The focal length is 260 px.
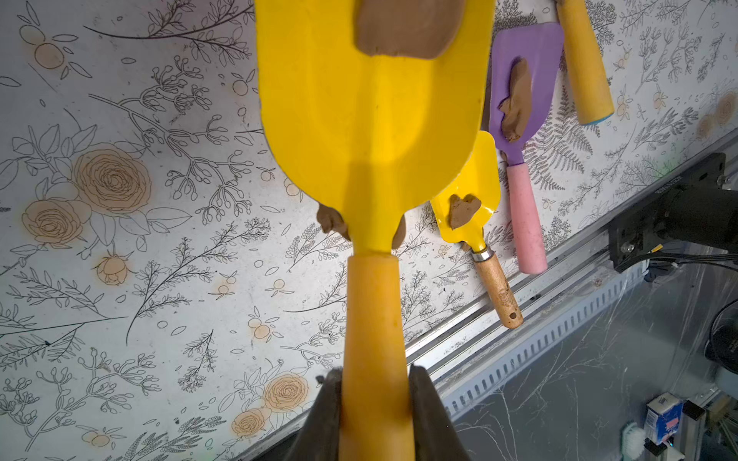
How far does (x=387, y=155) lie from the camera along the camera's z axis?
0.10m

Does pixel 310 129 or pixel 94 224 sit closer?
pixel 310 129

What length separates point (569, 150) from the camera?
274 mm

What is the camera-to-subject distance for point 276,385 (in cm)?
23.6

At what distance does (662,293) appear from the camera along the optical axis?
0.40 m

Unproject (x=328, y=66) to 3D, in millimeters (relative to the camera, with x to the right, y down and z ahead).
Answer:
(-16, -54, 90)

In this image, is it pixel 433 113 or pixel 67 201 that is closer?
pixel 433 113

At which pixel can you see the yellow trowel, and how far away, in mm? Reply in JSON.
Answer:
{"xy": [371, 119], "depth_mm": 94}

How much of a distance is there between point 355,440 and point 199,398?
0.709ft

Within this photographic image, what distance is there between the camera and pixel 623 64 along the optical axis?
26.8 centimetres

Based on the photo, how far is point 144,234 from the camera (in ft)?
0.58

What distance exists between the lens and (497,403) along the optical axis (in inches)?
13.42

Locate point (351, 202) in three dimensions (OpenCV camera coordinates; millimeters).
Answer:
(-8, -10, 93)

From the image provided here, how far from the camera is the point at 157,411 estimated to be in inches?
8.22

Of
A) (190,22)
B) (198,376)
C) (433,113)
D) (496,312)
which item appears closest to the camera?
(433,113)

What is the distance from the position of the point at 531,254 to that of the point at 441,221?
0.10 m

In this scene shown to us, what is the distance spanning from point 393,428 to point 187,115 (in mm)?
199

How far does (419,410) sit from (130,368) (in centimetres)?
23.6
